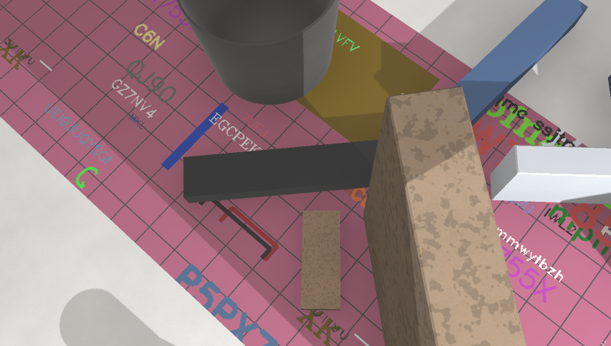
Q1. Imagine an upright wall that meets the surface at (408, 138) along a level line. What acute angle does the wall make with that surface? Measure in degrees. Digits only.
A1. 90

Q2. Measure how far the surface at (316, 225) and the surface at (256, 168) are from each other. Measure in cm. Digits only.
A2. 6

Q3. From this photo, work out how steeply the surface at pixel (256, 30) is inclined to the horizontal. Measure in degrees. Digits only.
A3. 0

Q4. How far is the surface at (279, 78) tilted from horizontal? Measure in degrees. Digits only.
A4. 86

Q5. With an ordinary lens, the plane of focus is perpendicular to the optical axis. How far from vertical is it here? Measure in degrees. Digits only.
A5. 71

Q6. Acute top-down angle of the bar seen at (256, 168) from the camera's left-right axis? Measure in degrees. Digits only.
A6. 4

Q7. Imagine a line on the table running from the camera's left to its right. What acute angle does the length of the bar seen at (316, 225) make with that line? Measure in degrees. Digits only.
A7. 89

